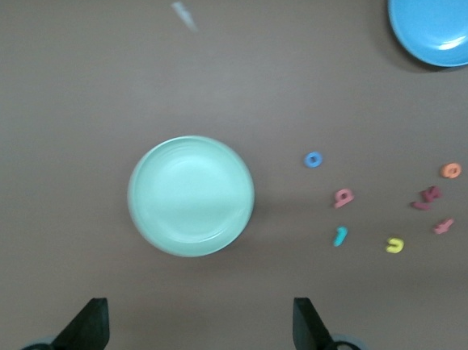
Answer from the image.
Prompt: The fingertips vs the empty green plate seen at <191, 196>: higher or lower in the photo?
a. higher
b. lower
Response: b.

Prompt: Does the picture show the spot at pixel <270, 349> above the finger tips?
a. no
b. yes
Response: a.

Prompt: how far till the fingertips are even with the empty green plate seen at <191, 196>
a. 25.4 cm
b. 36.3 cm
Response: b.

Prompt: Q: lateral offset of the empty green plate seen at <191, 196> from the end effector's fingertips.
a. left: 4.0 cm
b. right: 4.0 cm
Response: a.

